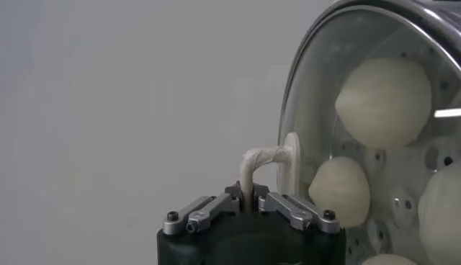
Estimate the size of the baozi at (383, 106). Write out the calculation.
Real size ≈ 7.4 cm
Edges: (383, 57), (383, 149)
Size in pixels = 149 - 57 = 92 px
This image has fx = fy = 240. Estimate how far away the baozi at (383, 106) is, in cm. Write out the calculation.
Distance = focal length * real size / size in pixels = 240 * 7.4 / 92 = 19.3 cm
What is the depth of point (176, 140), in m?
0.45
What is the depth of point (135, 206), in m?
0.44
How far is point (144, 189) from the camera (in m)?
0.44
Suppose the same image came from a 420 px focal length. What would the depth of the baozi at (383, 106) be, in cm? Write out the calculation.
Distance = focal length * real size / size in pixels = 420 * 7.4 / 92 = 33.8 cm
